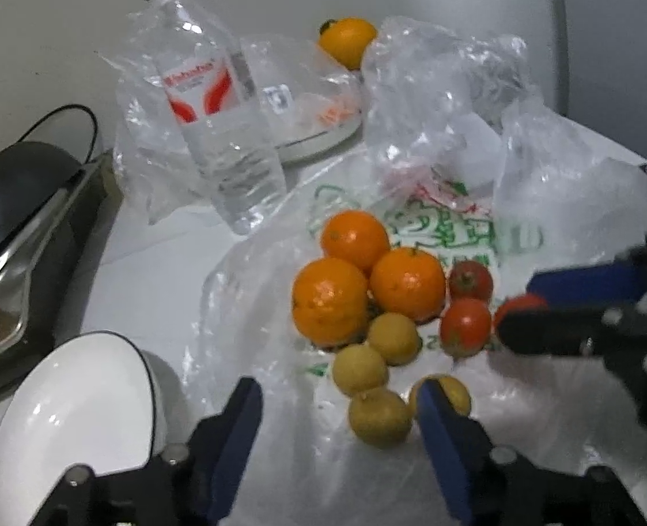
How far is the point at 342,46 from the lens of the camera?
44.8cm

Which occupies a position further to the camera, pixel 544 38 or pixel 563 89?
pixel 563 89

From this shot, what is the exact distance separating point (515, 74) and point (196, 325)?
299 mm

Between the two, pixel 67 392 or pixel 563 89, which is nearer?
pixel 67 392

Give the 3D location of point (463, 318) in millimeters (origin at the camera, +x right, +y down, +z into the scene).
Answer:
(65, 25, 154)

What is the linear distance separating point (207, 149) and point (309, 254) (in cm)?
11.5

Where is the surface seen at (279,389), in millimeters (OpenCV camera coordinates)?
(-21, 60, 159)

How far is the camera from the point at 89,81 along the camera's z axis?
44.3cm

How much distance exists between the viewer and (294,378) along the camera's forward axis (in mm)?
168

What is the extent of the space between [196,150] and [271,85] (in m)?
0.149

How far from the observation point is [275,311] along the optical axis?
0.207 m

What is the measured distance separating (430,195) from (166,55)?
0.715 feet

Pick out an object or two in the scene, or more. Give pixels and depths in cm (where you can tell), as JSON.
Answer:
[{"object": "white bowl", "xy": [75, 433], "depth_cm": 17.2}, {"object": "spread clear plastic bag", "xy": [283, 503]}, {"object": "water bottle", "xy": [218, 116]}]

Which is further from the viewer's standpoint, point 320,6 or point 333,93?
point 320,6

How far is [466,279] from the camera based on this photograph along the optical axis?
168 millimetres

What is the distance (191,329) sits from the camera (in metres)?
0.231

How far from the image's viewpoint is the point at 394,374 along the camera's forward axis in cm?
16.6

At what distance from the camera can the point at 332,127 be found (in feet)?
1.172
